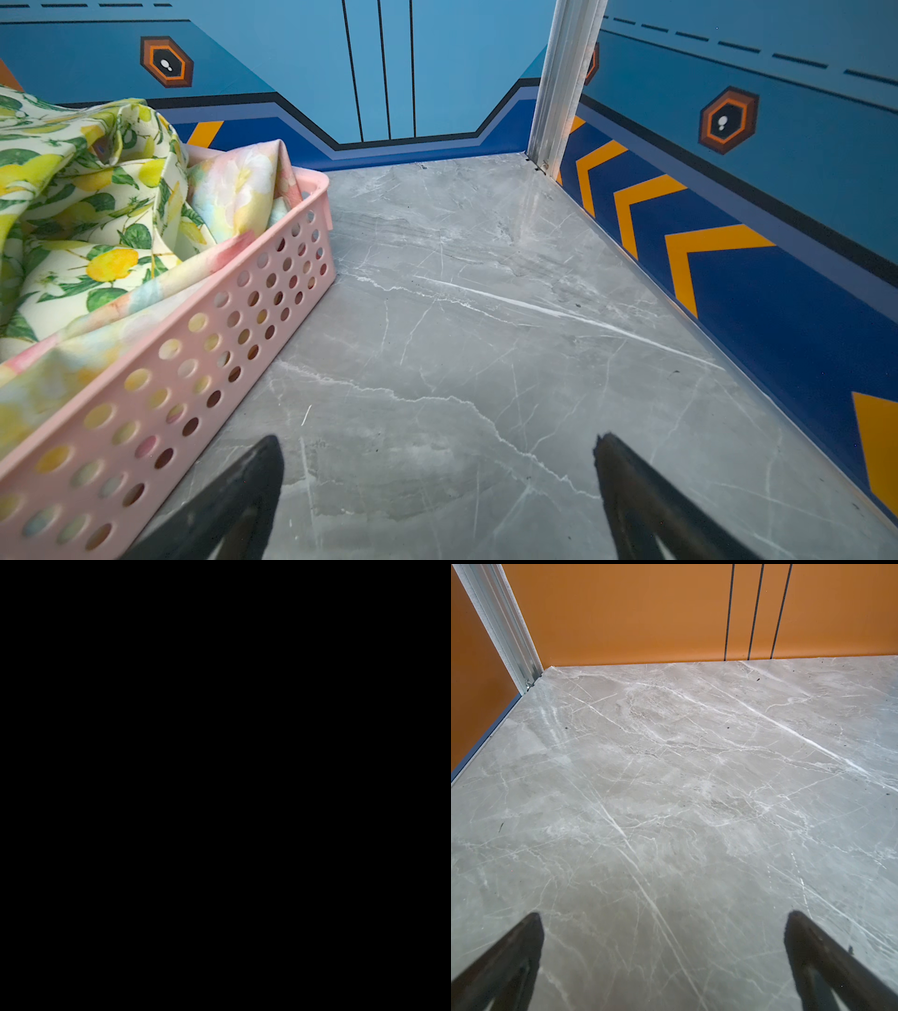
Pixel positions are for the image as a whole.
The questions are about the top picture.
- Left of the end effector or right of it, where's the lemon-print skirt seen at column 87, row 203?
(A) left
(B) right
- A
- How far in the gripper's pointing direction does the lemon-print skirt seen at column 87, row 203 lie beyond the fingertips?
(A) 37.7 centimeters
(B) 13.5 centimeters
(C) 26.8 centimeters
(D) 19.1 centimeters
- B
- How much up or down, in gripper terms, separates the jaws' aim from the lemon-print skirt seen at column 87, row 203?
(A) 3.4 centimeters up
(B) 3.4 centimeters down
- A
